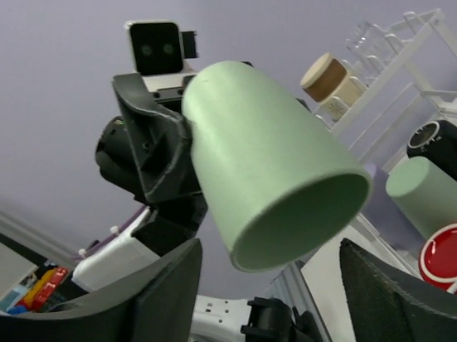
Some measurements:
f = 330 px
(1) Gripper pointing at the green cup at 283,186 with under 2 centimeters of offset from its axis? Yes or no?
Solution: No
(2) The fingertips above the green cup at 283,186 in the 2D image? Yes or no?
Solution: No
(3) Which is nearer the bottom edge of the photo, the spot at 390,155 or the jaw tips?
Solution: The jaw tips
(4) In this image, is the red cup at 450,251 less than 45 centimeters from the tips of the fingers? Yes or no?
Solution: Yes
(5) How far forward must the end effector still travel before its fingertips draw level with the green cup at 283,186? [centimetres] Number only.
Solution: 0.6
